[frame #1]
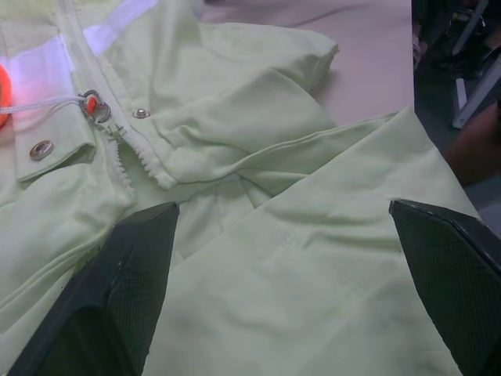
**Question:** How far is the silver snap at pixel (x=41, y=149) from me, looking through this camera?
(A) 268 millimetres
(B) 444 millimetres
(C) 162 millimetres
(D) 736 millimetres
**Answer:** C

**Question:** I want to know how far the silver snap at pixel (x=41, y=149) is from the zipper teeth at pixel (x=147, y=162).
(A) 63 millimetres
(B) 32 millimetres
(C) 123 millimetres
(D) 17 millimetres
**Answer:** A

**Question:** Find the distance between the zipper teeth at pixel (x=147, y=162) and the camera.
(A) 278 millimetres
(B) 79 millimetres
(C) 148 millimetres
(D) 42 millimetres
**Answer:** C

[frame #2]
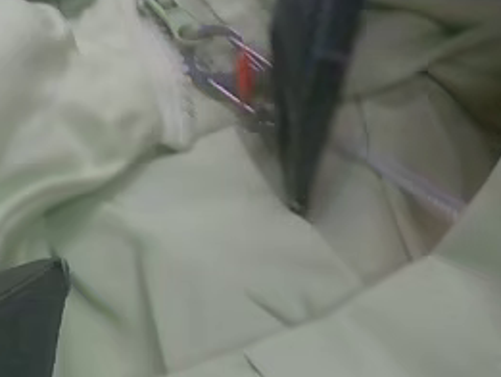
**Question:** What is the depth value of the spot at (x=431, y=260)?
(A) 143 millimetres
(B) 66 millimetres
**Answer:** A

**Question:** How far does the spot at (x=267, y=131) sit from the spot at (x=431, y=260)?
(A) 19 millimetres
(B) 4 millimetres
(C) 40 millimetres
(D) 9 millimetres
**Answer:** C

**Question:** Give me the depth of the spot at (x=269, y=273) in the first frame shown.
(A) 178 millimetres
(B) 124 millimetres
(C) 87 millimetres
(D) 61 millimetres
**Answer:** B

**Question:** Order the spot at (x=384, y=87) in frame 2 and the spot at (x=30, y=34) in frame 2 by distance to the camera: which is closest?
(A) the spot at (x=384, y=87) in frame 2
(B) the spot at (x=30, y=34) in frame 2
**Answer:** B

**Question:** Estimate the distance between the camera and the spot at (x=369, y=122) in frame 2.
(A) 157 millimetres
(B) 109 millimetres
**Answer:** A

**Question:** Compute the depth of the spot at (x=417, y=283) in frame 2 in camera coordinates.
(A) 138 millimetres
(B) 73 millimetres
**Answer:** A

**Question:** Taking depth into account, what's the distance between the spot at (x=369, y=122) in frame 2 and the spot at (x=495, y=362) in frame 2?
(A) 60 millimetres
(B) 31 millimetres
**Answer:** A

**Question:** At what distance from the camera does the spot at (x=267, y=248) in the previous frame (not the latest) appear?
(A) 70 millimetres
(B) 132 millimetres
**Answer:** B

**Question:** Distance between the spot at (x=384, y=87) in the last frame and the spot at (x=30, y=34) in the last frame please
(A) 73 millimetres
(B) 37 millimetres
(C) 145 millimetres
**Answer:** A

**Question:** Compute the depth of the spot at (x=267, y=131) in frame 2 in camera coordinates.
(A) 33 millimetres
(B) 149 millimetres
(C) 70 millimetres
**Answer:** B

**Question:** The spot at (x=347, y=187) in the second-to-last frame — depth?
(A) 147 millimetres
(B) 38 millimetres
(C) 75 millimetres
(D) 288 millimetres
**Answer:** A

